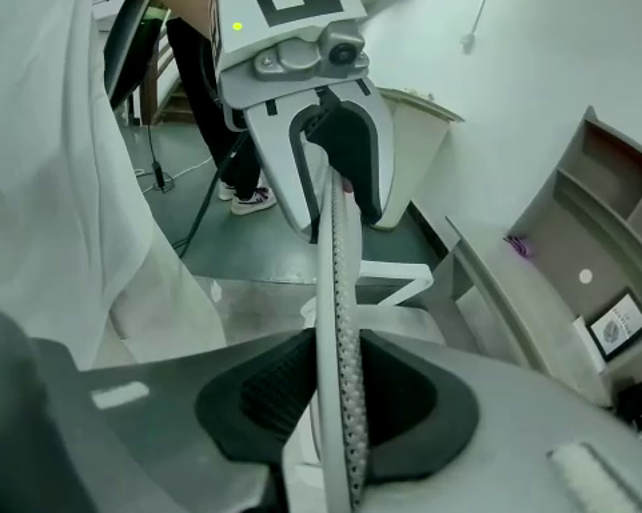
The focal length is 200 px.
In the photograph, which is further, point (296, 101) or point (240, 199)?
point (240, 199)

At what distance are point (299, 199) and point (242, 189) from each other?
40.17 inches

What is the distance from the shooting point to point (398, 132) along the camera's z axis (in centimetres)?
84.0

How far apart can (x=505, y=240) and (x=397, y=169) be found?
2.059 feet

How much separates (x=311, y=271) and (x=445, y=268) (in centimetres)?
56.7

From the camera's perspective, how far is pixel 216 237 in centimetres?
92.4

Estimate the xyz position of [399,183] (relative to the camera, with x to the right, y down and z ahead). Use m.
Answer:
(0.427, -0.395, 0.996)

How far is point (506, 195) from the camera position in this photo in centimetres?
69.0

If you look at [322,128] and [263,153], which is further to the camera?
[322,128]

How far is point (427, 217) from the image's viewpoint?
4.026 ft

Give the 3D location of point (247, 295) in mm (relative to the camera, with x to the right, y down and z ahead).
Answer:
(-322, 173, 874)

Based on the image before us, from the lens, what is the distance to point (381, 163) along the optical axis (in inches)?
5.01

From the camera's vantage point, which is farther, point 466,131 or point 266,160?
point 466,131

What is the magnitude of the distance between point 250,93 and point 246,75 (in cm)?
1.3

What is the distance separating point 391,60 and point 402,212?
199.9 centimetres

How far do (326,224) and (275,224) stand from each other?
985 mm

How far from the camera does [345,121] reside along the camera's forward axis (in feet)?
0.424

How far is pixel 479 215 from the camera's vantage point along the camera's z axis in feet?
2.778

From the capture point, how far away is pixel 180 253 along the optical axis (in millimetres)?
829

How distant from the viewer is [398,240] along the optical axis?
117.6 centimetres

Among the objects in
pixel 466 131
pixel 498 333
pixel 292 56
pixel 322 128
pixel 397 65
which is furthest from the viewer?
pixel 397 65

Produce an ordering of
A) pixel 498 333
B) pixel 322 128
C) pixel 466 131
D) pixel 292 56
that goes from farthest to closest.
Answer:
pixel 466 131 → pixel 498 333 → pixel 322 128 → pixel 292 56

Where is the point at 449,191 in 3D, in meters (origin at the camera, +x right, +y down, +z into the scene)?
(0.780, -0.385, 1.044)
